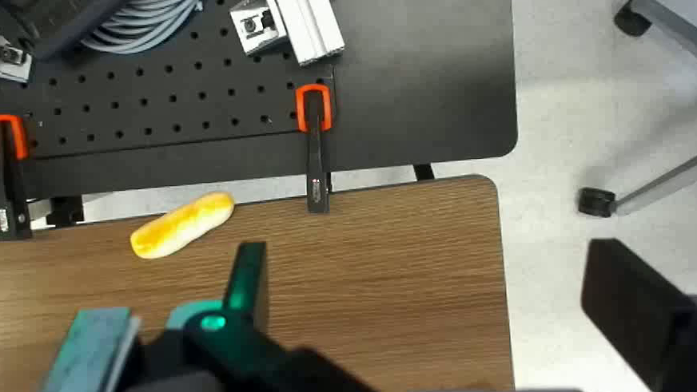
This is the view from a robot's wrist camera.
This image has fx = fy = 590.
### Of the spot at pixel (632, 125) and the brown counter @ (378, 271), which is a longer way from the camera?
The spot at pixel (632, 125).

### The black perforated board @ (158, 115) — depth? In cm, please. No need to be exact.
51 centimetres.

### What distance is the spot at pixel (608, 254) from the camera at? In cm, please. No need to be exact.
15 centimetres.

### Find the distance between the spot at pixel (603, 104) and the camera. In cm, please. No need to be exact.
121 centimetres.

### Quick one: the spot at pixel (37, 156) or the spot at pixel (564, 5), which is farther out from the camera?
The spot at pixel (564, 5).

